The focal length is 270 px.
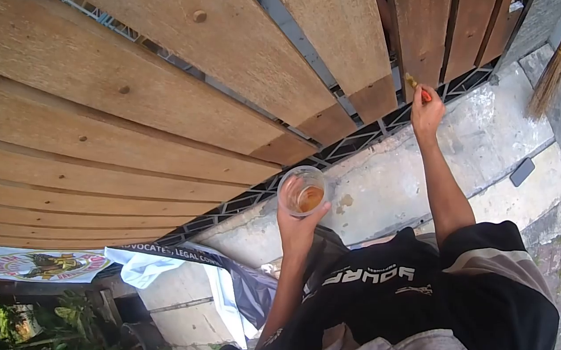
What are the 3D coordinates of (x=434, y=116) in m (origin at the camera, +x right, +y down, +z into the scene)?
(0.324, -0.122, 0.502)

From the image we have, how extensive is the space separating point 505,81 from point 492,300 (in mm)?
1404

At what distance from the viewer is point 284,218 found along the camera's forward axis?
18.91 inches

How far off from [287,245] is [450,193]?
1.007 feet

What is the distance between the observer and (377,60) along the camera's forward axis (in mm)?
545

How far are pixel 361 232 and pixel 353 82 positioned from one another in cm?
92.5

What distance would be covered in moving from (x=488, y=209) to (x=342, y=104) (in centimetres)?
100.0

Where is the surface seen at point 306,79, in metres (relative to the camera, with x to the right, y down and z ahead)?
(0.050, -0.196, 0.535)

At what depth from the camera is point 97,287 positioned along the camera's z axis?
94.92 inches

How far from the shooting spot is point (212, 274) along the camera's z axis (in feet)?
5.434

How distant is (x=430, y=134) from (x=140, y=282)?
1.828 metres

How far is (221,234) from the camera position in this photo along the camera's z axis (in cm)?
168.3

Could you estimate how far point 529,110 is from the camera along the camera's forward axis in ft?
3.066

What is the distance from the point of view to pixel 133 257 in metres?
1.353

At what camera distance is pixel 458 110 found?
1118 millimetres

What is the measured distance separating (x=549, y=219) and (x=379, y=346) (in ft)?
5.157

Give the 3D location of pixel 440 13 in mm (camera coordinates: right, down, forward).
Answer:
(324, -338, 421)

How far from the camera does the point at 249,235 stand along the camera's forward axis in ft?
5.140
